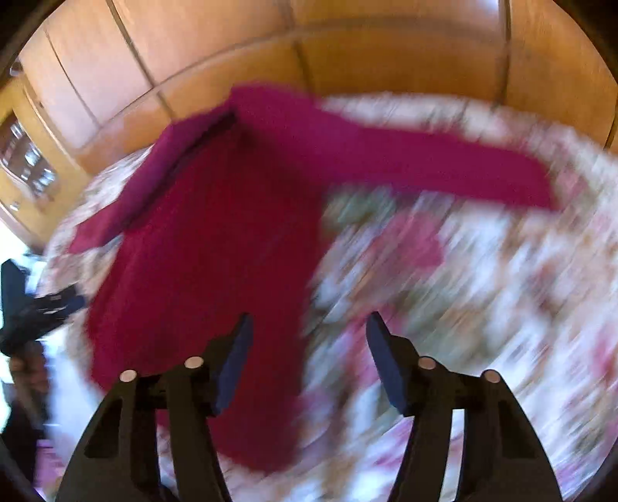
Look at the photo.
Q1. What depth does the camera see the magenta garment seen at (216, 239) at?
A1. about 8.8in

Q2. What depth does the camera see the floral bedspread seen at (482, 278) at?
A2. about 6.4in

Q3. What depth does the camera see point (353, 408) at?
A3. about 5.6in

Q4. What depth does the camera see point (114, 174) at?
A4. about 19.7in

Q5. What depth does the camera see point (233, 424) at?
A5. about 5.3in

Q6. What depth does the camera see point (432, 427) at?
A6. about 1.9in

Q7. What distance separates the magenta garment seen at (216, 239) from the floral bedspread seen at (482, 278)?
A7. about 9.8in

